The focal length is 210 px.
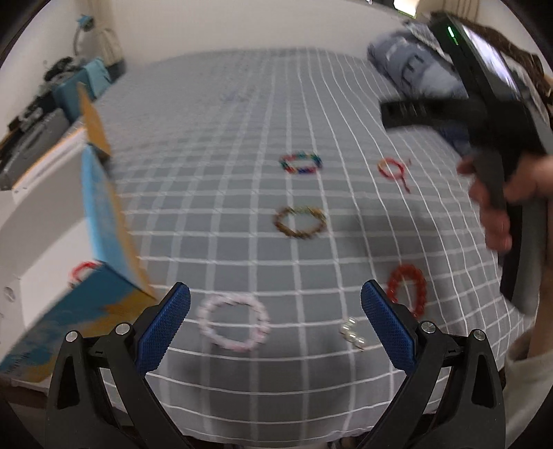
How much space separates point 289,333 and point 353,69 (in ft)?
3.442

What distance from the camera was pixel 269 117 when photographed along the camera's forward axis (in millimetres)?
464

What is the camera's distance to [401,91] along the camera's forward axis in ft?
2.212

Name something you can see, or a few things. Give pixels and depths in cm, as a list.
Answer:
- open box (100, 221): 16.1 cm

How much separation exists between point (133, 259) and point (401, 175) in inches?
18.02

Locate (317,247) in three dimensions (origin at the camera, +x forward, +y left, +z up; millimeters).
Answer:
(258, -52, -25)

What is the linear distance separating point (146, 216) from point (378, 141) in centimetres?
49.6

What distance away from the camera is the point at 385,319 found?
0.079 m

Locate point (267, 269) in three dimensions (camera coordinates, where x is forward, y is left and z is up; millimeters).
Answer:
(240, 9, -48)

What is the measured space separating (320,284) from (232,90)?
64.9 cm

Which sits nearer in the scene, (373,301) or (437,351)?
(437,351)

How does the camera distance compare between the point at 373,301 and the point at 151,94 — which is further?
the point at 151,94

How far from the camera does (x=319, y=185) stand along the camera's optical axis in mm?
321

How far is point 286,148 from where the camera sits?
381mm

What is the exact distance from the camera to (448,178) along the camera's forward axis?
1.162ft

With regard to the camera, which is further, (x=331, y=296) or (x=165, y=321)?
(x=331, y=296)

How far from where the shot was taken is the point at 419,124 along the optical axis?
122mm

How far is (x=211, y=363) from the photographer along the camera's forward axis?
0.175 metres
